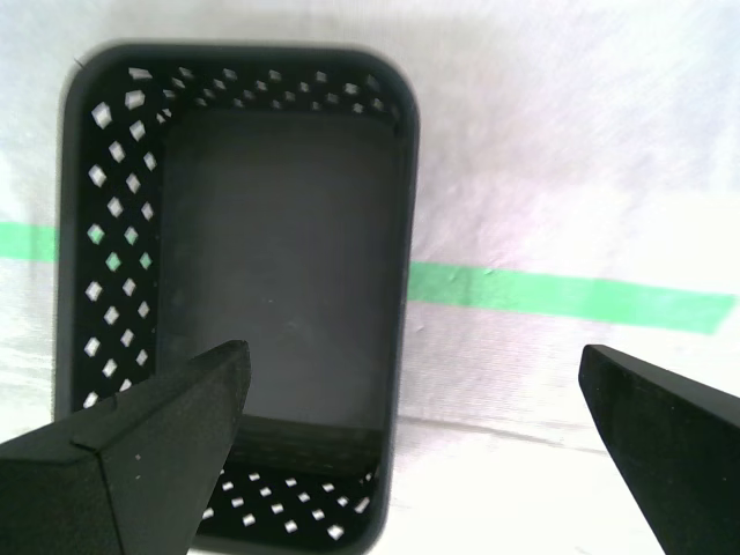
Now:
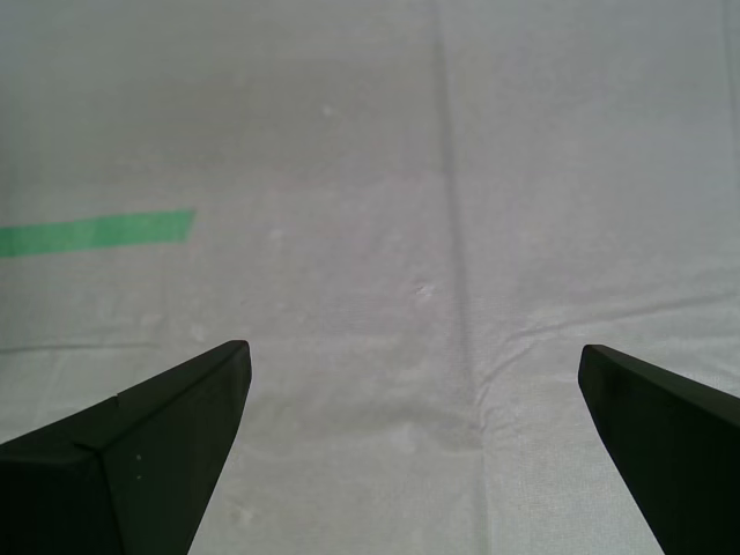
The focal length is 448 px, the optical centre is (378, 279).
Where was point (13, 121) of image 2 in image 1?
[507, 126]
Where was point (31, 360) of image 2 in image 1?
[462, 441]
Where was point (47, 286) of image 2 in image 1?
[505, 353]
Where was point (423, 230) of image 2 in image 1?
out of view
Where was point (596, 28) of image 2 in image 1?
out of view
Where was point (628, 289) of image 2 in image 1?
out of view
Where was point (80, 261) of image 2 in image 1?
[557, 331]
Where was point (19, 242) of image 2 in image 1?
[479, 288]
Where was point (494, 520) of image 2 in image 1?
out of view
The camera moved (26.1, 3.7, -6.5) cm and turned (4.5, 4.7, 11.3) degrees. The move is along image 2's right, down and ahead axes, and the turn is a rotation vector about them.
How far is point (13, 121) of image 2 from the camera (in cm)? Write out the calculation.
Same point in image 1: (507, 126)
Lens distortion: small
Without the rotation = (507, 126) rotated by (-4.5, -4.7, -11.3) degrees = (438, 149)
Disparity in x = 438 − 13 = 425 px
Pixels from centre = 438 − 378 = 60 px
Depth = (focal length × move right − pixels from centre × move ahead) / disparity = (448 × 26.1 − 60 × (-6.5)) / 425 = (11692.8 − (-390)) / 425 = 12082.8 / 425 = 28.4 cm
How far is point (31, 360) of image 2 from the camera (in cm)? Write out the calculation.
Same point in image 1: (462, 441)
Lens distortion: small
Without the rotation = (462, 441) rotated by (-4.5, -4.7, -11.3) degrees = (461, 462)
Disparity in x = 461 − 31 = 430 px
Pixels from centre = 461 − 378 = 83 px
Depth = (focal length × move right − pixels from centre × move ahead) / disparity = (448 × 26.1 − 83 × (-6.5)) / 430 = (11692.8 − (-539.5)) / 430 = 12232.3 / 430 = 28.4 cm
